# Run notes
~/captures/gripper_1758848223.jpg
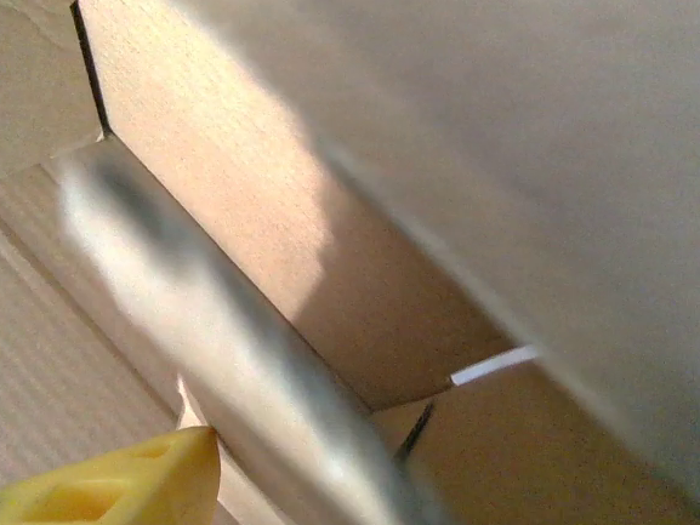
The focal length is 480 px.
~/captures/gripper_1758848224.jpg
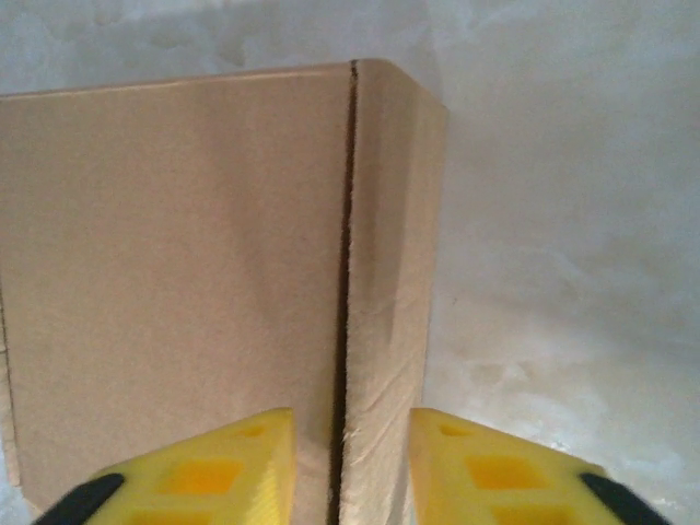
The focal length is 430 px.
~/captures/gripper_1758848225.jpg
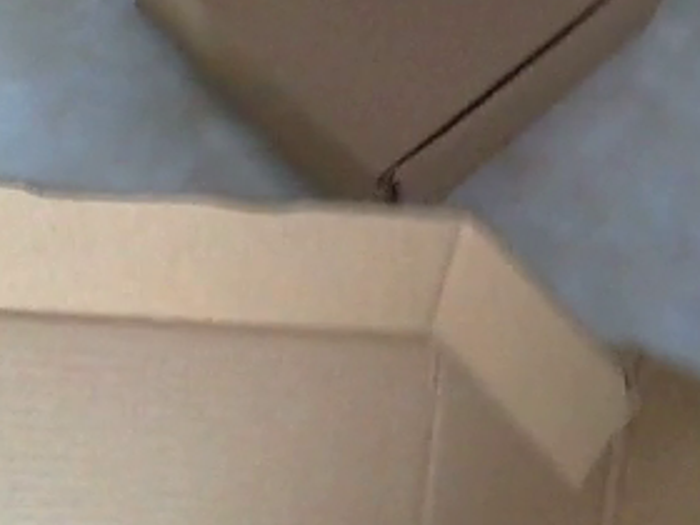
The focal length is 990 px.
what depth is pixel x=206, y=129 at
38.3 cm

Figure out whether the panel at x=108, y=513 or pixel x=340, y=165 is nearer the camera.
The panel at x=108, y=513

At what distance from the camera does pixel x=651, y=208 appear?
36.8 cm

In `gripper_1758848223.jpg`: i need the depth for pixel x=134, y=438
14.2 cm

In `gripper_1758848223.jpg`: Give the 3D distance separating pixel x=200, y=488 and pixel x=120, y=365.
8.2 cm

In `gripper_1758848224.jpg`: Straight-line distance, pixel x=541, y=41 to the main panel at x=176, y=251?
10.5 cm

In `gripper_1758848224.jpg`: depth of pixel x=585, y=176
10.7 cm

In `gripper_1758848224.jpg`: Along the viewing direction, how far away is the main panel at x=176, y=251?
10.6 cm

